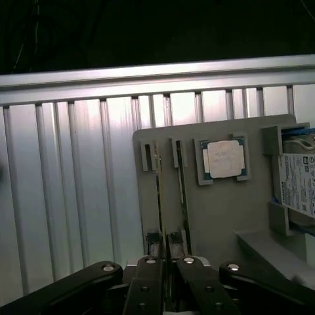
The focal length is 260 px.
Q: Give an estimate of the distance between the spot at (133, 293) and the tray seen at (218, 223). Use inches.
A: In the real scene, the spot at (133, 293) and the tray seen at (218, 223) are separated by 10.2 inches, point to point.
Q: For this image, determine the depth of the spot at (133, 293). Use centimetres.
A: The spot at (133, 293) is at a depth of 8.1 centimetres.
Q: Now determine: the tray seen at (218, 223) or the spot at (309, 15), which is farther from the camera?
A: Comparing the spot at (309, 15) and the tray seen at (218, 223), the more distant object is the spot at (309, 15).
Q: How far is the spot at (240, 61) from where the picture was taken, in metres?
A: From where the picture was taken, the spot at (240, 61) is about 0.329 metres away.
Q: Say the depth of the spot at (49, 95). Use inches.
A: The depth of the spot at (49, 95) is 12.5 inches.
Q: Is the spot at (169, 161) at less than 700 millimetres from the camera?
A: Yes.
